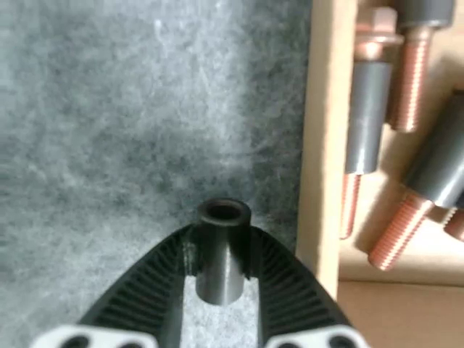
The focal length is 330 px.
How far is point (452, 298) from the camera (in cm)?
12.9
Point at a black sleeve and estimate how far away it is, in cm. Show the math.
Pixel: (222, 254)
Endpoints: (220, 305), (223, 198)
Size in pixels = sqrt((223 - 220)^2 + (305 - 198)^2) = 107 px
Actual size ≈ 3.8 cm
Depth = focal length * actual size / size in pixels = 330 * 3.8 / 107 = 11.7 cm
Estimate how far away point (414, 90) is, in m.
0.11
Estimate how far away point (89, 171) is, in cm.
13.4
